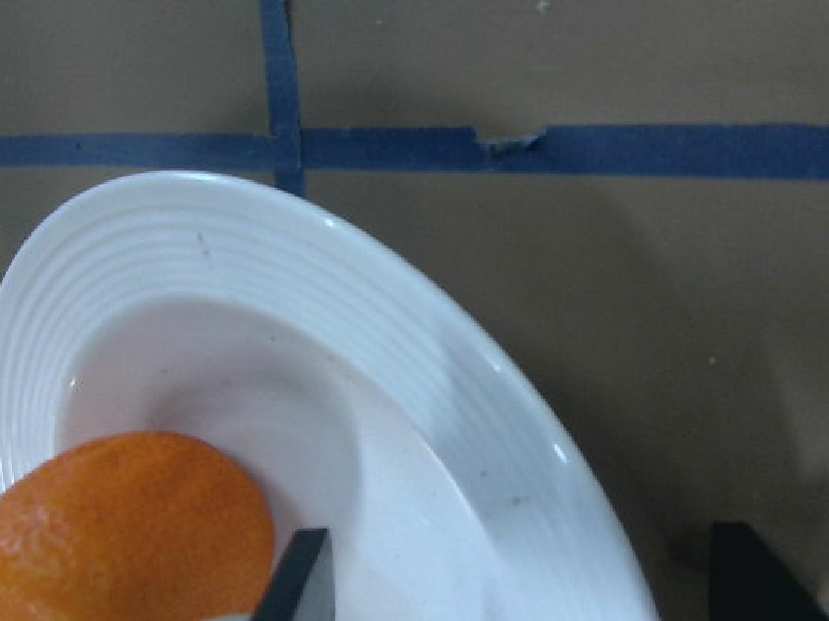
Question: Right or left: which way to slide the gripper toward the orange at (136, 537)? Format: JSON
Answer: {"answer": "left"}

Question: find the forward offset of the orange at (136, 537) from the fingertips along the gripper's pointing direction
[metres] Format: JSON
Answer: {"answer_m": 0.008}

